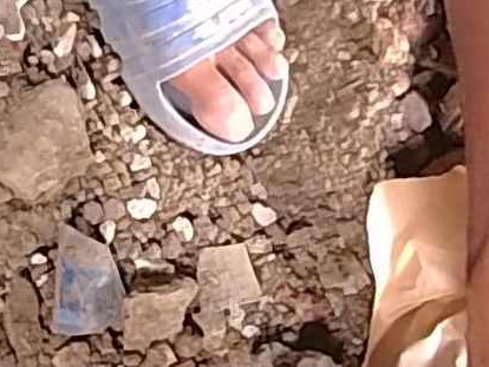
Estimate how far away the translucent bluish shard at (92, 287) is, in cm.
46.9
